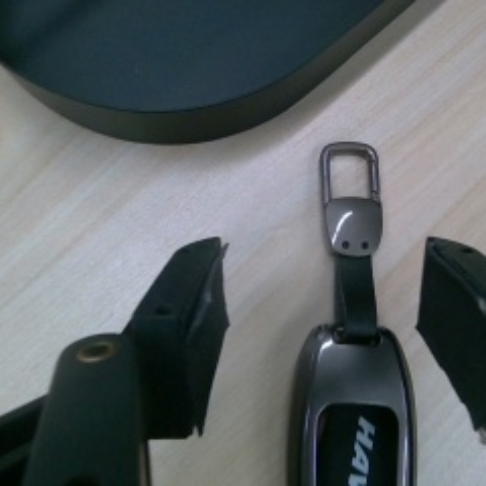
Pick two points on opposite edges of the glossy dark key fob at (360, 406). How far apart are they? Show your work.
True size: about 3.7 cm
Opposite edges: (294, 406), (412, 406)
Size in pixels = 412 - 294 = 118 px
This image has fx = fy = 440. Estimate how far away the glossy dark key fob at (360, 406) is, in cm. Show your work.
Distance = focal length * true size / size in pixels = 440 * 3.7 / 118 = 13.8 cm
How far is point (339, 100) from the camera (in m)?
0.168
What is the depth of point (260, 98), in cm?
14.1
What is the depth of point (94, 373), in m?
0.063
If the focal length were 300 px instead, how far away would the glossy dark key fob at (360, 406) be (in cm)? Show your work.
Distance = focal length * true size / size in pixels = 300 * 3.7 / 118 = 9.4 cm
